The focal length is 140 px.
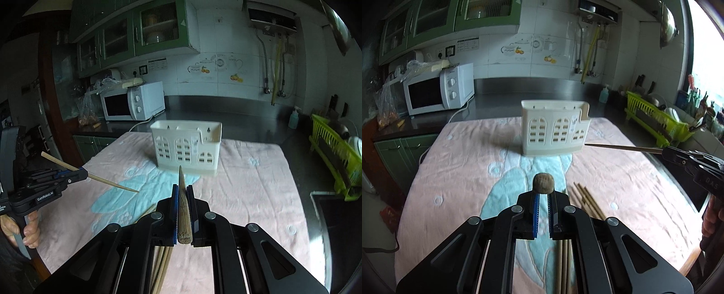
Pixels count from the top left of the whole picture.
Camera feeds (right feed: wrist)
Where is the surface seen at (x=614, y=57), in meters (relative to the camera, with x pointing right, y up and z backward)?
(0.587, 0.744, -0.881)

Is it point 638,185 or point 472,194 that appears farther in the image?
point 638,185

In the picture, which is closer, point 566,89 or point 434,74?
point 434,74

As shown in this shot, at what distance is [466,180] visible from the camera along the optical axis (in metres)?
0.294

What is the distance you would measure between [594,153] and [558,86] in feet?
2.702

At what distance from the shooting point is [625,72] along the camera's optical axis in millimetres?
941

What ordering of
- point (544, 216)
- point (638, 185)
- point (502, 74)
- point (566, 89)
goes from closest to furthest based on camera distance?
point (544, 216), point (638, 185), point (502, 74), point (566, 89)

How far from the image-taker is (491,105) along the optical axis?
73.0 centimetres

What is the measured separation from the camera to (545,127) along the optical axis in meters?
0.350

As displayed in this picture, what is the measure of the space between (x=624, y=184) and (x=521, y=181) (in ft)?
0.901

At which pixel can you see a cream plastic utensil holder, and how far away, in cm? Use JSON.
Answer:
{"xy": [554, 129], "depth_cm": 35.8}

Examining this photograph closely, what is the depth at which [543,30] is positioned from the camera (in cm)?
78.3

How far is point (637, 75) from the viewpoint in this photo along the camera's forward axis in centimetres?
91.6

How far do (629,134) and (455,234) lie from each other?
2.483 feet

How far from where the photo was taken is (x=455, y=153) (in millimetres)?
364

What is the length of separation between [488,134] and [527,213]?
44.0cm

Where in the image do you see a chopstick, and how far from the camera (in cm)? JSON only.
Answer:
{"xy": [543, 183], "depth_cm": 9.1}

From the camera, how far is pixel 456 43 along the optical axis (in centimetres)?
67.2

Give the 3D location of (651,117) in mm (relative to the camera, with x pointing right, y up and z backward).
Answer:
(590, 160, -592)
